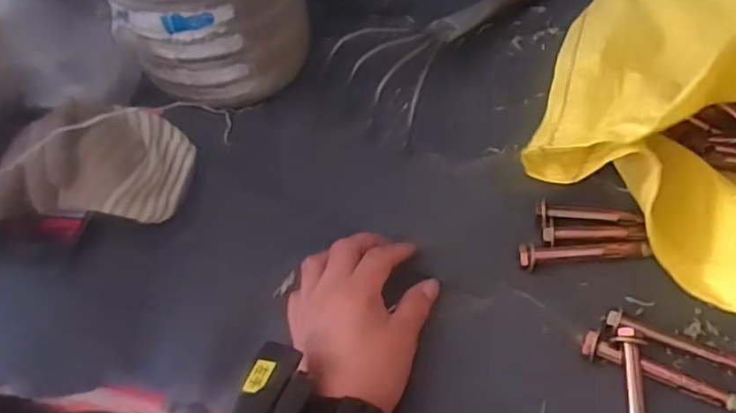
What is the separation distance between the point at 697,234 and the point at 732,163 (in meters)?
0.118

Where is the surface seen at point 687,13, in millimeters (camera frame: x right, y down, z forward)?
(261, -157, 485)

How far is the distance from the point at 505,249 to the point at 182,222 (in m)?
0.256

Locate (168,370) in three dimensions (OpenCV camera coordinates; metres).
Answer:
(-0.141, 0.116, 0.469)

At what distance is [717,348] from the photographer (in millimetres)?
423

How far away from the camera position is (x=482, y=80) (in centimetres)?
59.2

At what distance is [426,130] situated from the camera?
560 mm

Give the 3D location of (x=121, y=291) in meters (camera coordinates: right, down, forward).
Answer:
(-0.182, 0.062, 0.488)

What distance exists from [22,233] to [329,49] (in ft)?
0.981

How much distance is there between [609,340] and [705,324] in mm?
74

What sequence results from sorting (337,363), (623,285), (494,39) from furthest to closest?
(494,39)
(623,285)
(337,363)

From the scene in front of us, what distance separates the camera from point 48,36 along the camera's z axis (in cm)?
62.4

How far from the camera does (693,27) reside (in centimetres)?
48.0

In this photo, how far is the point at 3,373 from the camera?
0.476 meters

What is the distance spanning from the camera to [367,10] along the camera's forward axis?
659 mm

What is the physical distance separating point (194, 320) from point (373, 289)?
0.146m

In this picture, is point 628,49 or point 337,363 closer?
point 337,363

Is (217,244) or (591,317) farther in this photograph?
(217,244)

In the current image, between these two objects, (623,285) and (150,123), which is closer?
(623,285)

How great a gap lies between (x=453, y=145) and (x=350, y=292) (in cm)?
18.6

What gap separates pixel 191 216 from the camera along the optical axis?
0.511m

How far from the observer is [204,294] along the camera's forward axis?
19.49 inches

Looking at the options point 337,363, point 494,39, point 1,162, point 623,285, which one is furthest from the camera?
point 494,39
